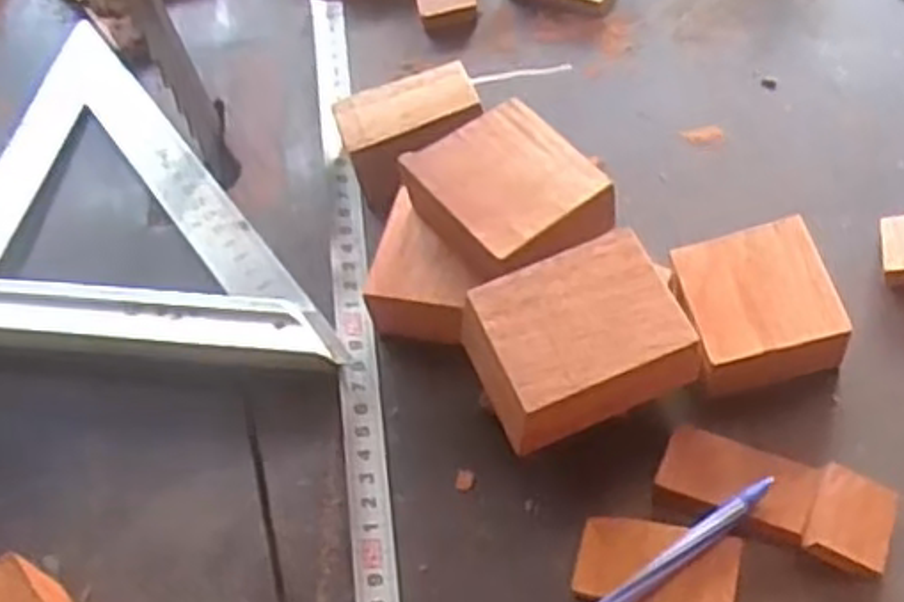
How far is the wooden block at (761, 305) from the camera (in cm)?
40.3
